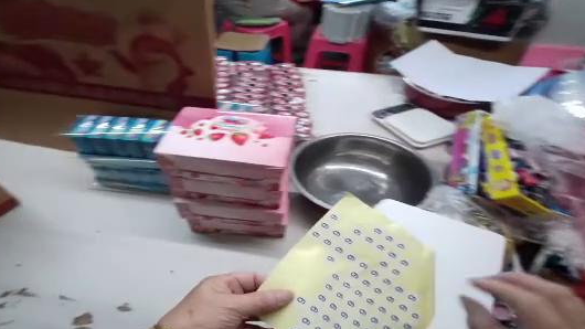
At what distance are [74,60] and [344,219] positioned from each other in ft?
2.03

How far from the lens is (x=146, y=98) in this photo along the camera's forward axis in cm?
67.2

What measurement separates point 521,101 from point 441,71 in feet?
1.35

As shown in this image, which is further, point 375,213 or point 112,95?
point 112,95

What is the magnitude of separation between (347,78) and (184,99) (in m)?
0.67

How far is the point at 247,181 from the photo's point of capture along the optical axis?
1.722 ft

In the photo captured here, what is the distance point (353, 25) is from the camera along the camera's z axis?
1890mm

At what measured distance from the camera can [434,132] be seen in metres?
0.99

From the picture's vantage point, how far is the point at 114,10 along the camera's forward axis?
1.651 feet

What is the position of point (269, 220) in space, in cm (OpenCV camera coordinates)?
(-4.3, 13.2, 60.8)

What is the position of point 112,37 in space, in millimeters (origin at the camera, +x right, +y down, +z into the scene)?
(-298, -278, 544)

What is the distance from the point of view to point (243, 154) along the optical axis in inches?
19.12

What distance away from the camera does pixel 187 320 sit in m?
0.24

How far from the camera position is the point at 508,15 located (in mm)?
1281

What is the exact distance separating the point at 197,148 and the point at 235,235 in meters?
0.29

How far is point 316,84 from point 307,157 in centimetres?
53.2

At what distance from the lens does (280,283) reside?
295 mm

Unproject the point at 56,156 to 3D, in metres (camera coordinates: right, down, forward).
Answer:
(-0.575, -0.024, 0.780)

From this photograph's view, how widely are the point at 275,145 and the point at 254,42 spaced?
1.39 metres
